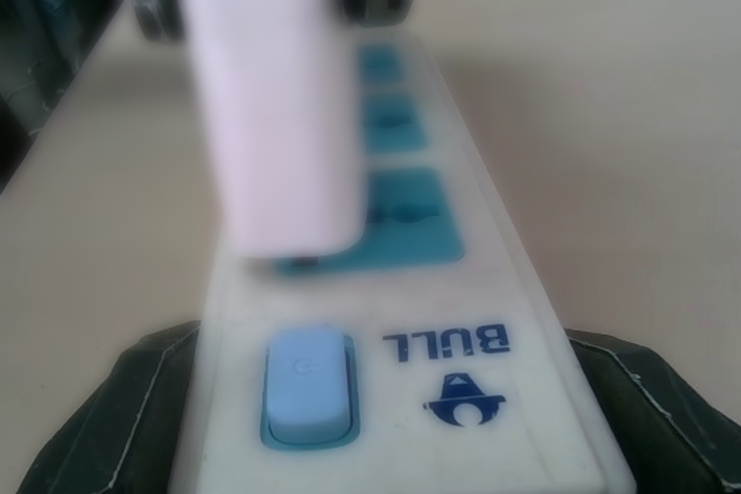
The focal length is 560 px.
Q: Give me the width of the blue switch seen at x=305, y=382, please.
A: 1.1 centimeters
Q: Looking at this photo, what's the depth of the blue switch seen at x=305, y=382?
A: 7.2 centimeters
